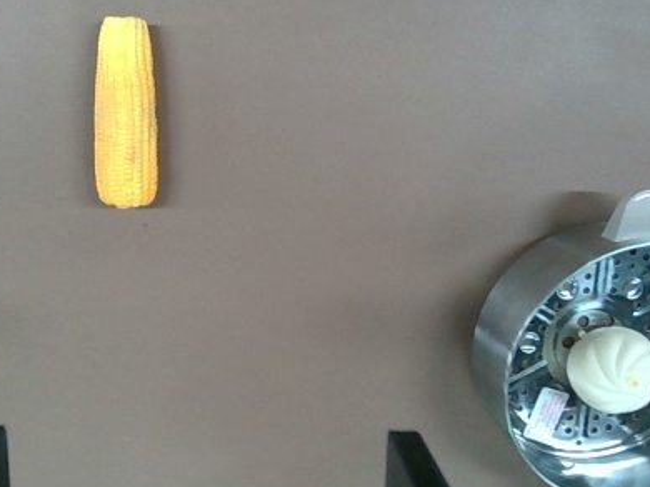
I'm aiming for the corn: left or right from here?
left
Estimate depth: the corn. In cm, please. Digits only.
50.6
